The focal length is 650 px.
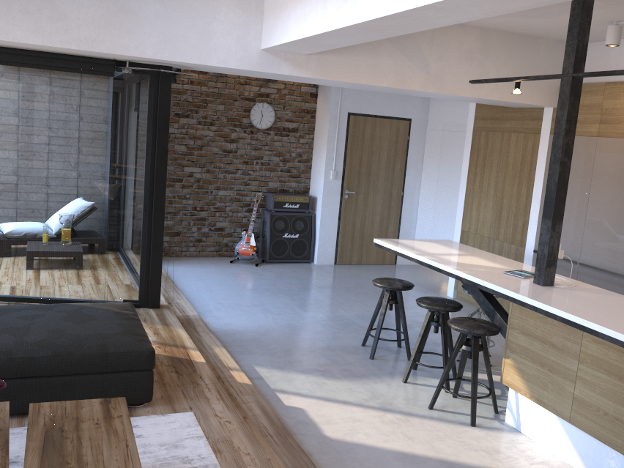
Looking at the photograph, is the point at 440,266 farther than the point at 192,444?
Yes

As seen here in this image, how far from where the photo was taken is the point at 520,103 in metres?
6.17

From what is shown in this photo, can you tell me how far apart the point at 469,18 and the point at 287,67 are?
89.2 inches

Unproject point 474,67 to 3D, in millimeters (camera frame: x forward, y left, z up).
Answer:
(5830, -1466, 1496)

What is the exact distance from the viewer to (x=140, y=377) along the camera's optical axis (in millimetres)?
3624

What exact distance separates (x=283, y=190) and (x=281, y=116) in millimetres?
1041

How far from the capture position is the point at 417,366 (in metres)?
5.24

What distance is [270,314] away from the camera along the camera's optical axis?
6446 mm

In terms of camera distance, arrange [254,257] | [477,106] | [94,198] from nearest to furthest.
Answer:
1. [94,198]
2. [477,106]
3. [254,257]

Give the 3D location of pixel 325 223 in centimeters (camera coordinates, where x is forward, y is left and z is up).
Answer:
(900, -19, 15)

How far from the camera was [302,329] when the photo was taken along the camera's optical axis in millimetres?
6056

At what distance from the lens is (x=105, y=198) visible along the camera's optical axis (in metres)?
5.45

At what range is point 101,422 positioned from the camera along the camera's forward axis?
269cm

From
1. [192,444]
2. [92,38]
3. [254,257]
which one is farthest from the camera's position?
[254,257]

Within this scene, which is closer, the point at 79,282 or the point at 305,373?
the point at 305,373

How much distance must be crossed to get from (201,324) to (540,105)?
3.76 metres

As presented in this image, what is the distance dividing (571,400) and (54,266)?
4129mm

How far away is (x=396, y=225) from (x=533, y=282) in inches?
194

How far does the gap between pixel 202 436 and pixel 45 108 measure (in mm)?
3244

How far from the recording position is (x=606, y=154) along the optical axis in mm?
5715

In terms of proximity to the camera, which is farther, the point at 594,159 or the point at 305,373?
the point at 594,159

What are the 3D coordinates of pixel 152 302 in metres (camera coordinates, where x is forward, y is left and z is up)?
(5.59, 1.37, -0.59)

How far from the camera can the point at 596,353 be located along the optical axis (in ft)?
11.8
